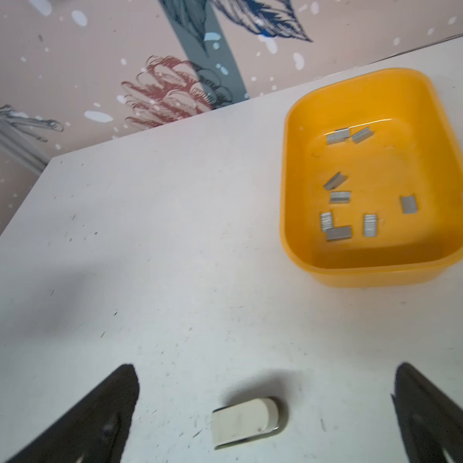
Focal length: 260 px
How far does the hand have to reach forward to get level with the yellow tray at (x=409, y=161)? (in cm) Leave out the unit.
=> 24.7
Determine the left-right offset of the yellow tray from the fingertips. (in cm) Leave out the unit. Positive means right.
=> 17.5
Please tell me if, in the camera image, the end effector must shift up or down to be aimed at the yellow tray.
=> up
